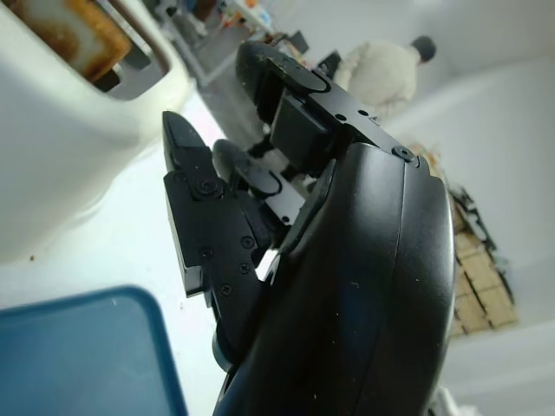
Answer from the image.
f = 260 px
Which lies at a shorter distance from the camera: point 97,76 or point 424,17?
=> Point 97,76.
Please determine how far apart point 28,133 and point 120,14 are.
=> 0.11 meters.
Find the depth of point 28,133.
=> 0.10 meters.
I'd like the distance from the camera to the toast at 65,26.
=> 0.12 meters.
